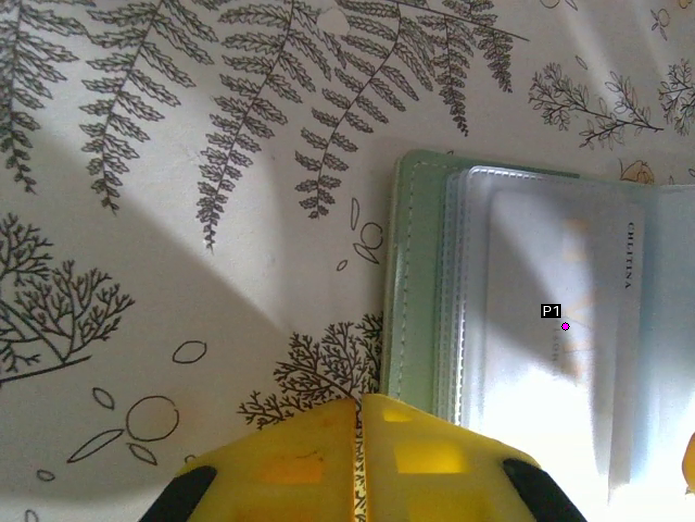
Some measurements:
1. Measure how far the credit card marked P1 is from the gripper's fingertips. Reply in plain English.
56 mm from the fingertips.
